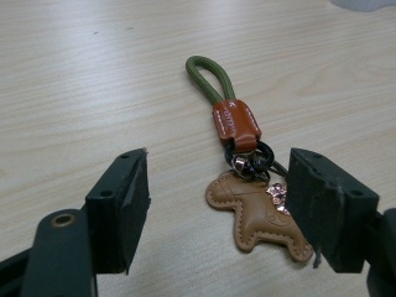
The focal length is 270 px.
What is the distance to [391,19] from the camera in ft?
1.023

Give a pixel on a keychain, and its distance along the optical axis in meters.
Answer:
[240,167], 0.138 meters

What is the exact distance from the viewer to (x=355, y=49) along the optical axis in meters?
0.257

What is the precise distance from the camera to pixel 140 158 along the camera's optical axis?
0.091m

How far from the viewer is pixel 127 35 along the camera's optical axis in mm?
254

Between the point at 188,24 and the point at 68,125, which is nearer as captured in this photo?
the point at 68,125

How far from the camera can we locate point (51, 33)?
252 millimetres

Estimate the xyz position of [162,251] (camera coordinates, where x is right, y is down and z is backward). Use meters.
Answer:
(-0.016, 0.046, -0.119)

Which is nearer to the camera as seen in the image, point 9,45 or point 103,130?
point 103,130

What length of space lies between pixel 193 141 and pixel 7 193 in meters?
0.102

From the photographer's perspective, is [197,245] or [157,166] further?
[157,166]

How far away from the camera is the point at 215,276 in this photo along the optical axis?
11.3 cm

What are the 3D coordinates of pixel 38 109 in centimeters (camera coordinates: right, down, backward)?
(-10.6, -2.6, -17.8)

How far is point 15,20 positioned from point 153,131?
8.60 inches

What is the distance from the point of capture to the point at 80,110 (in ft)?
0.587

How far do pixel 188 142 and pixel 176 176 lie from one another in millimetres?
26

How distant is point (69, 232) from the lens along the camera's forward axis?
61mm
